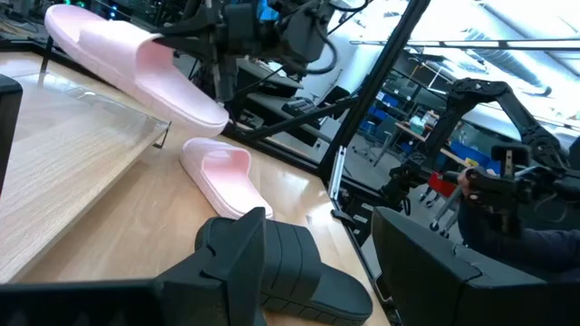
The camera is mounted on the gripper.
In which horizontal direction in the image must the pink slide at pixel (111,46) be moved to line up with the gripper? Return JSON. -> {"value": "right"}
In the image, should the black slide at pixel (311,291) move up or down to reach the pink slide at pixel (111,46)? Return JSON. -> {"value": "up"}
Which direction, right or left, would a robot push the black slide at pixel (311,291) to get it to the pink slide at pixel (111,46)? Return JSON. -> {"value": "left"}
